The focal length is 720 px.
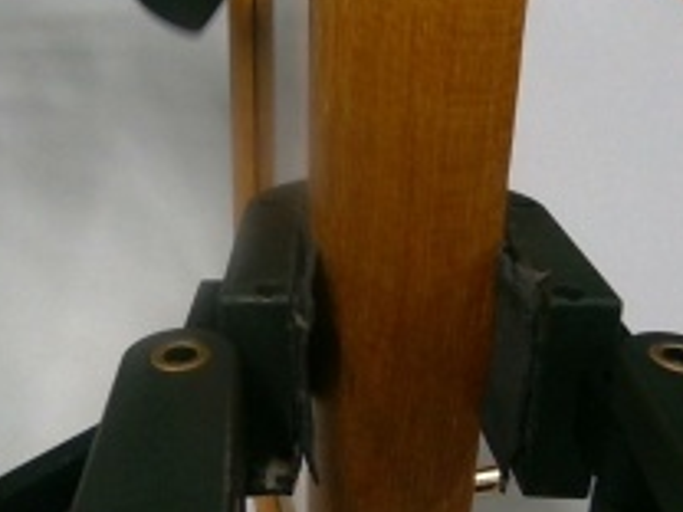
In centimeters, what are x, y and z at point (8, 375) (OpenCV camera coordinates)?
(-10.8, 3.9, 23.0)

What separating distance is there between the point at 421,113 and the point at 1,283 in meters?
0.22

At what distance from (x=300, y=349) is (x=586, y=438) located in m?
0.03

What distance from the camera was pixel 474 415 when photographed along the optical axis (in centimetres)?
9.0

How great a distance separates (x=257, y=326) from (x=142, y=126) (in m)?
0.25

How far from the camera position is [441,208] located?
79 mm

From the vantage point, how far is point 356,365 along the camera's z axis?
85mm

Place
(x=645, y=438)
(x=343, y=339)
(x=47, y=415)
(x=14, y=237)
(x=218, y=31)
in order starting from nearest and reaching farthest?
(x=645, y=438), (x=343, y=339), (x=47, y=415), (x=14, y=237), (x=218, y=31)

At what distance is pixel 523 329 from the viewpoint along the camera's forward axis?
0.257 ft

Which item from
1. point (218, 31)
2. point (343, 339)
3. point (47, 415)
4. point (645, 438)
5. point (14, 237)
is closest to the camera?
point (645, 438)

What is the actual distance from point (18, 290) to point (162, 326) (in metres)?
0.05

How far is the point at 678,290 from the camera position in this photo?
28.4 cm

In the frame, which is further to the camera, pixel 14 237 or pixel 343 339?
pixel 14 237

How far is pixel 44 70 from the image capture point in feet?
1.03

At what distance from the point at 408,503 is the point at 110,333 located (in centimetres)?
17.5

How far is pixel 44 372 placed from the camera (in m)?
0.23

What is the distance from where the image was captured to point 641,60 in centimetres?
37.2

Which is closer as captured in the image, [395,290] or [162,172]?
[395,290]

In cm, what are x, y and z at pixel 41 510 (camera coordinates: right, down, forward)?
(-2.7, 2.3, 6.4)

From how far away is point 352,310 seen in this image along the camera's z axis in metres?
0.08

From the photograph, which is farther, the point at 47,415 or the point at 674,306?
the point at 674,306

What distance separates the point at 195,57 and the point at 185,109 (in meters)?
0.04

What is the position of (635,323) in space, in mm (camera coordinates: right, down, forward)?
(109, 25, 272)
